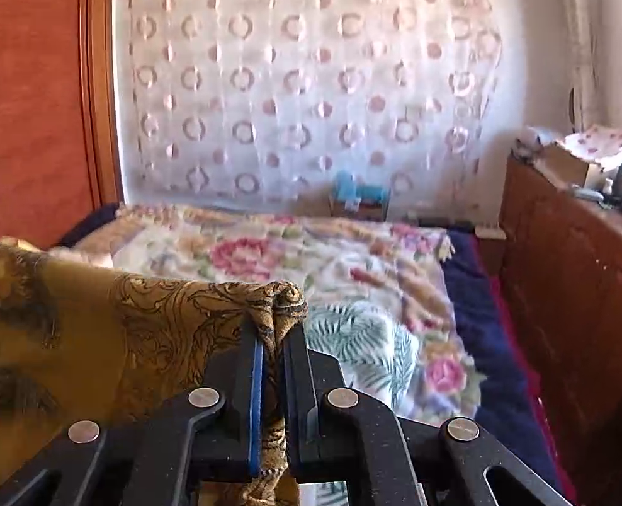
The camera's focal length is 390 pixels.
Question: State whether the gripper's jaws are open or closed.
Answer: Nearly closed, pinching something

Question: Can you tell how far the surface at (186, 81) is from the camera? Tell me briefly.
Answer: Roughly 2.07 m.

Question: Tell me the distance from the camera to the bed located at (274, 260). Tell me briefly.
Answer: 1.35 m, roughly.

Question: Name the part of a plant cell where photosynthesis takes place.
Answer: The chloroplast

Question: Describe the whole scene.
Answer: This is a bedroom with a bed covered in a floral blanket, with dark blue bedding showing at the side. A pale curtain or sheet with rings and dots hangs on the far wall, and a reddish-brown wooden cabinet with assorted items on top stands on the right. In the foreground, a black gripper holds up a patterned cloth.

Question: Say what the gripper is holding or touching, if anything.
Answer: The gripper is holding a yellow-brown cloth with a dark ornate pattern.

